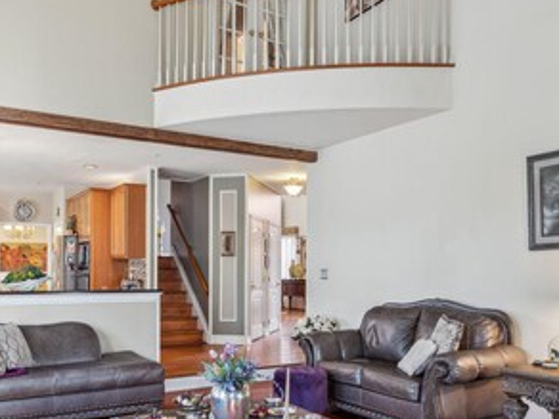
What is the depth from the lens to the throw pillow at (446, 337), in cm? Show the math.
Edges: (454, 318), (439, 354)
Real span across the view ~ 30.7 cm
Span in the image = sqrt((454 - 439)**2 + (354 - 318)**2) = 39 px
Focal length ~ 560 px
Distance from the camera = focal length * real span / span in the image = 560 * 30.7 / 39 = 440.8 cm
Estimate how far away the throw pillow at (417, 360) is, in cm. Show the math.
Edges: (431, 339), (405, 374)
Real span across the view ~ 33.2 cm
Span in the image = sqrt((431 - 405)**2 + (374 - 339)**2) = 44 px
Distance from the camera = focal length * real span / span in the image = 560 * 33.2 / 44 = 422.5 cm
